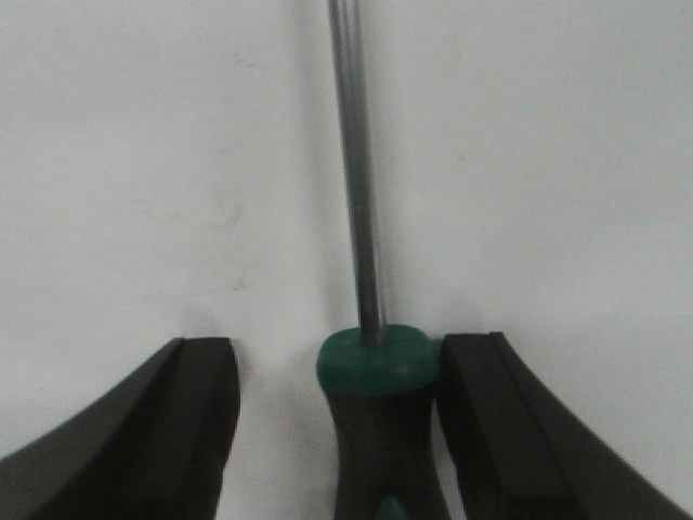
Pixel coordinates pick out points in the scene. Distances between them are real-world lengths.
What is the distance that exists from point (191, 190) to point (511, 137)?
0.244ft

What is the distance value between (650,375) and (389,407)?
0.235 ft

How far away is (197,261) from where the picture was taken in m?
0.13

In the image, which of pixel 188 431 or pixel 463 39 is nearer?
pixel 188 431

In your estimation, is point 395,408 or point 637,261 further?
point 637,261

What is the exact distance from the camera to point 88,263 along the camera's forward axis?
0.13 m

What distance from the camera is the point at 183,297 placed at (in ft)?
0.42

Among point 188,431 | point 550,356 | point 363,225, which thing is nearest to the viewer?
point 188,431

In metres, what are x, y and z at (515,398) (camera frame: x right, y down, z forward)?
(0.030, 0.027, 0.089)

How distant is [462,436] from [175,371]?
2.13 inches

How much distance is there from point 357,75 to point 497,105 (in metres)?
0.03

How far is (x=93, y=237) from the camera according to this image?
12.7 cm

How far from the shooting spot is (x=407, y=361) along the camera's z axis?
0.11 meters

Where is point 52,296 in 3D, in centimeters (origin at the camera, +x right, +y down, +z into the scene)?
(-6.9, 1.5, 13.1)

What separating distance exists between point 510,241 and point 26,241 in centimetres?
11.4

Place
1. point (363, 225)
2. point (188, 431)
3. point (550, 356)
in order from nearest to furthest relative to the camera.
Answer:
point (188, 431) → point (363, 225) → point (550, 356)

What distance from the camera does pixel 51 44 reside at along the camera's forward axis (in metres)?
0.12

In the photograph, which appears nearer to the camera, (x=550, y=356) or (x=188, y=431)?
(x=188, y=431)

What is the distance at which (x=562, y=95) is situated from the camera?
0.389ft

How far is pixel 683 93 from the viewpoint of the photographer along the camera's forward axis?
11.9 centimetres

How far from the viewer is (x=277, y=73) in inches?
4.69

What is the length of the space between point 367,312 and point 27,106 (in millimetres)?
89

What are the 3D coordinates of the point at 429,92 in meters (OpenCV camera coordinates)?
(0.021, -0.032, 0.120)
